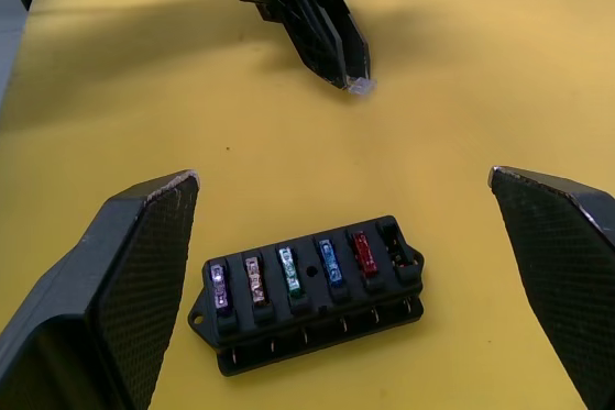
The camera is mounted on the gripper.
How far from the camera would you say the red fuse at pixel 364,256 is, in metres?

0.194 m

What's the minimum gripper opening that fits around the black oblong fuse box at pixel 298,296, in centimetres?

4.9 cm

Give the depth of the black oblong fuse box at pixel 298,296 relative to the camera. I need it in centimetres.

18.5 cm

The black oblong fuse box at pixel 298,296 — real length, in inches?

4.4 in

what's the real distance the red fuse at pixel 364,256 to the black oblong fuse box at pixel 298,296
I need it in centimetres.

3.4 cm

